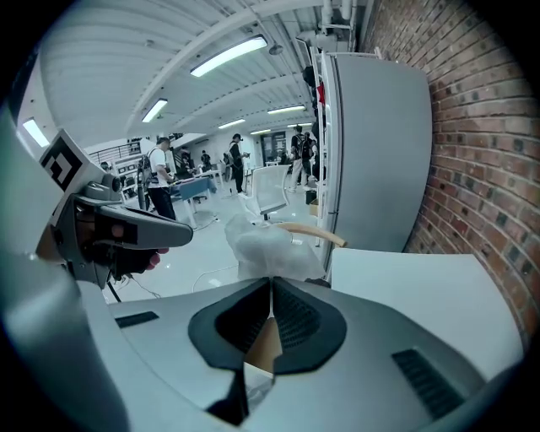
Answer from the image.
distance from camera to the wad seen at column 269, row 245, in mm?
115 millimeters
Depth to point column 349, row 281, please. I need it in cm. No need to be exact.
24 centimeters
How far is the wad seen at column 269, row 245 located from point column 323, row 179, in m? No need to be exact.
1.17 meters
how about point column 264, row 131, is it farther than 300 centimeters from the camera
Yes
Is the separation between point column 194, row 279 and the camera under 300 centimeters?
Yes
